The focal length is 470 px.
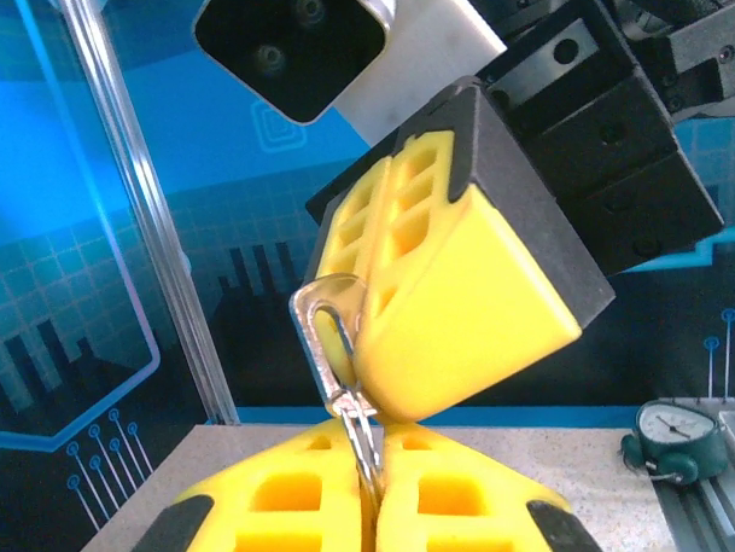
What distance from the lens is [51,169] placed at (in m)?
0.626

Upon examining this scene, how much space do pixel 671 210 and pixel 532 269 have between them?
59 mm

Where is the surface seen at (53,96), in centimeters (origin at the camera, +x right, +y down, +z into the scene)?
(-43.5, -24.9, 63.8)

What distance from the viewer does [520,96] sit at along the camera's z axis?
0.413ft

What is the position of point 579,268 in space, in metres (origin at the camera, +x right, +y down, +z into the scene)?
(0.046, -0.002, 0.101)

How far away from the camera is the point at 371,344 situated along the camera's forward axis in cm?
7.6

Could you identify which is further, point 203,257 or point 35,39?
point 203,257

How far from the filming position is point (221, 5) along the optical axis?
0.119 m

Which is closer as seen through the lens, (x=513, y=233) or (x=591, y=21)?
(x=513, y=233)

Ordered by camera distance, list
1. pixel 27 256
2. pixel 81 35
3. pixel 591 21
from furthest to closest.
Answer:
pixel 81 35 → pixel 27 256 → pixel 591 21

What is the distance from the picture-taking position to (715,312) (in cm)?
59.8

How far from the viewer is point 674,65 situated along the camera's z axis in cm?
17.2

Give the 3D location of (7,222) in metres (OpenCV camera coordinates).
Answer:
(-0.444, -0.066, 0.568)

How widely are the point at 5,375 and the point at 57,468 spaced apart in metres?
0.142

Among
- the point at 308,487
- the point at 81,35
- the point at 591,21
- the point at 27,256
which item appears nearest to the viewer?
the point at 308,487

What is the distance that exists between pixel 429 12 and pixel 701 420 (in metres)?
0.598

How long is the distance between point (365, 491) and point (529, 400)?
71.3cm

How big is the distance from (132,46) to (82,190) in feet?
0.738

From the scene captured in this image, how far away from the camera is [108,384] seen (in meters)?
0.681

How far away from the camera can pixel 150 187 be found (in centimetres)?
74.7

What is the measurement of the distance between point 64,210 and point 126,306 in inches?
6.55

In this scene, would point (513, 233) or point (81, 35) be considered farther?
point (81, 35)

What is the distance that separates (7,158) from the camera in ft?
1.883
